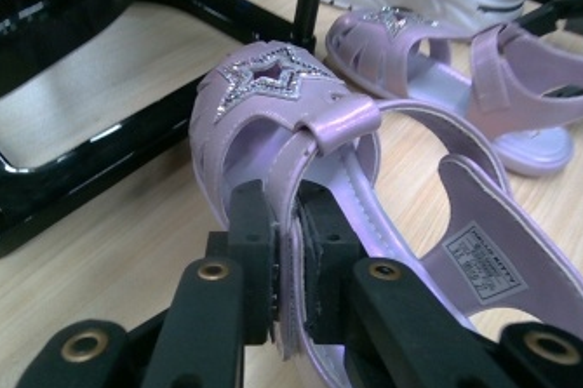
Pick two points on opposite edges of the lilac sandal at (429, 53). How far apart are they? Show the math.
Real size ~ 15.1 cm
Endpoints: (348, 12), (569, 123)
Size in pixels = sqrt((569 - 348)**2 + (123 - 12)**2) = 247 px
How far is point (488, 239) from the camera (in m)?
0.111
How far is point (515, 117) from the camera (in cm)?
21.1
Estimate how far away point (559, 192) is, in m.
0.229
